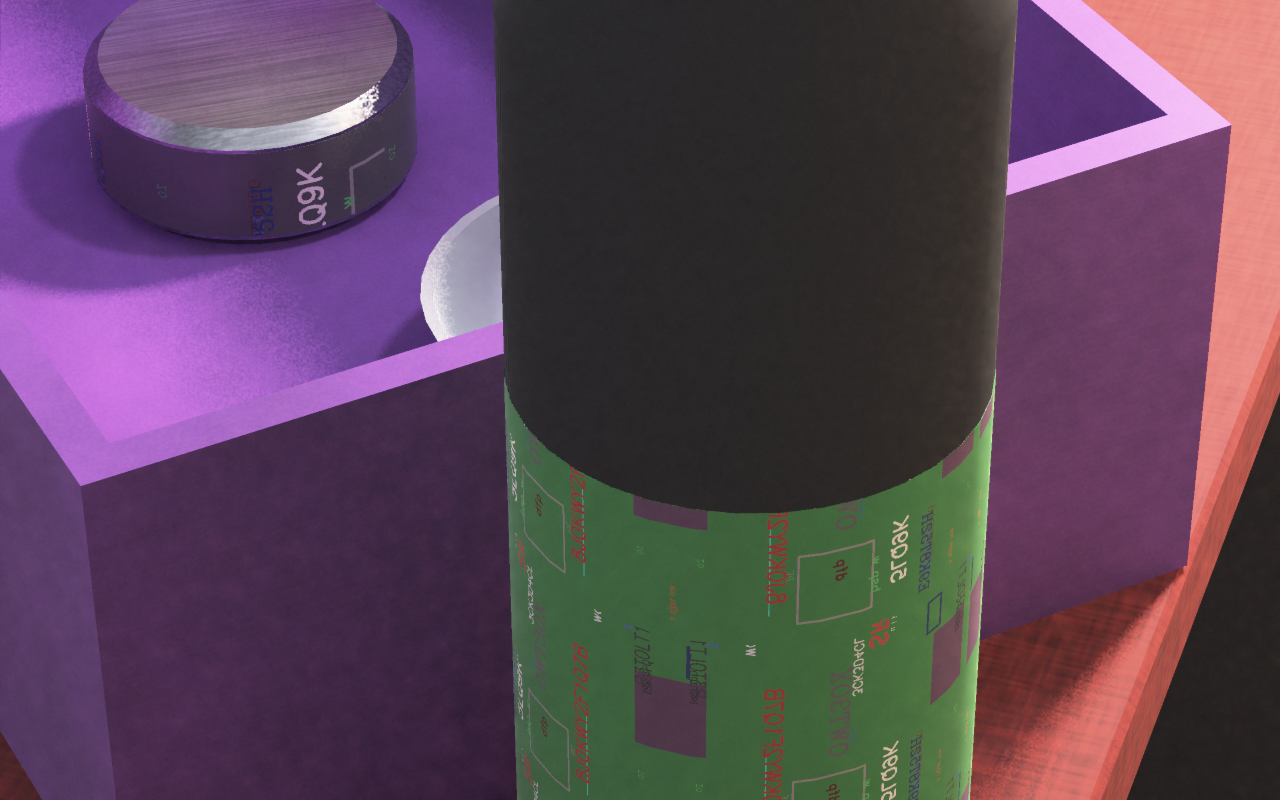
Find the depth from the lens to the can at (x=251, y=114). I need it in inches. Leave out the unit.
39.1
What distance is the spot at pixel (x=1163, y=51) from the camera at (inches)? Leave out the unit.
42.8
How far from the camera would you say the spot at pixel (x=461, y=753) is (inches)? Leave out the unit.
32.5
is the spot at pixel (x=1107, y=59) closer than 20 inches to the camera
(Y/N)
N.
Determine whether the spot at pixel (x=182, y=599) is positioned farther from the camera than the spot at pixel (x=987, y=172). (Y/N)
Y.
